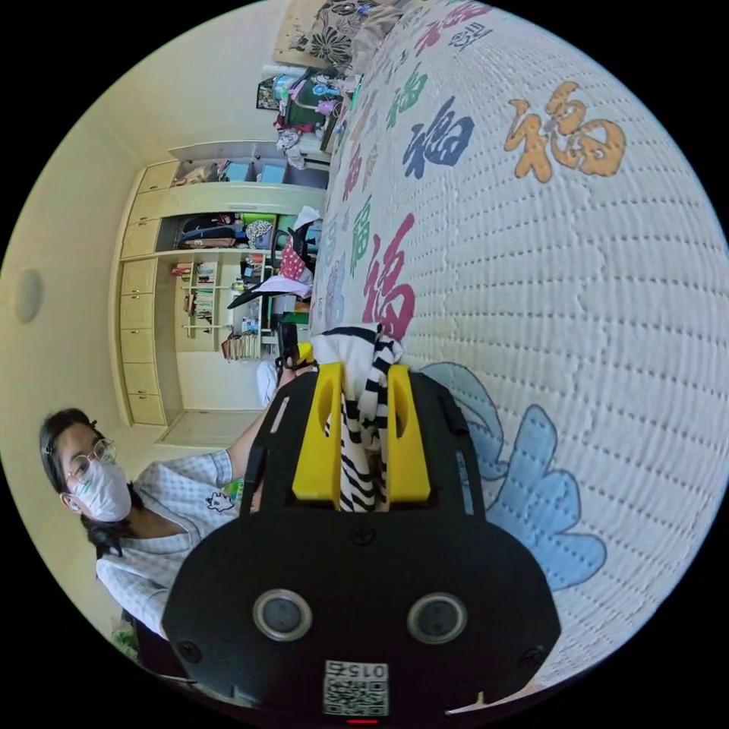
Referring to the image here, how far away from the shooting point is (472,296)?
96 millimetres

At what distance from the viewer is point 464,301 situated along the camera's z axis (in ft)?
0.333

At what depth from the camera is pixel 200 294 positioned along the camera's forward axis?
2.271 metres

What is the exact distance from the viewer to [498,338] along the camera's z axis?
8.4cm

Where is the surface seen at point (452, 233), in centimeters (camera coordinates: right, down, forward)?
(5.3, -8.0, 10.4)

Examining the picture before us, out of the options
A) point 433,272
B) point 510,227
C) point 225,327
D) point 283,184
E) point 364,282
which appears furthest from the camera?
point 225,327

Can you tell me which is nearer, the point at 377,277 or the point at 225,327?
the point at 377,277

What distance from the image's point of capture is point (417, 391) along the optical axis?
0.316 ft

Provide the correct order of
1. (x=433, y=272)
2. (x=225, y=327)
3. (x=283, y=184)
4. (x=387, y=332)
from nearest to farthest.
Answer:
(x=433, y=272)
(x=387, y=332)
(x=283, y=184)
(x=225, y=327)

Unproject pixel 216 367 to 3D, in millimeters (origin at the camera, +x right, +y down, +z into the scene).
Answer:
(-2041, -30, 2591)

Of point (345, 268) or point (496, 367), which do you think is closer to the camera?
point (496, 367)

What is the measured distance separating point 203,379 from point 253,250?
1.907m

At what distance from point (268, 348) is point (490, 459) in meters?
2.733

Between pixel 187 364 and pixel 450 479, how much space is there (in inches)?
135.68

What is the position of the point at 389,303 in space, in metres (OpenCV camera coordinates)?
(0.024, -0.057, 0.176)

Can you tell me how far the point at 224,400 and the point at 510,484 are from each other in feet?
11.212

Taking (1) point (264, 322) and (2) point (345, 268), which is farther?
(1) point (264, 322)

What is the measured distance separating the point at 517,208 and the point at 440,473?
115 millimetres

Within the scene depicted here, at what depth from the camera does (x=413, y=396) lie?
3.72 inches

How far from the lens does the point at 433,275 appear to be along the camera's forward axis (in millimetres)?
123

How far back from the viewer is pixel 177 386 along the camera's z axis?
7.908ft

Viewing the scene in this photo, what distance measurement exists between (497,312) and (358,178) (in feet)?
1.275

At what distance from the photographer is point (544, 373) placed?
63mm
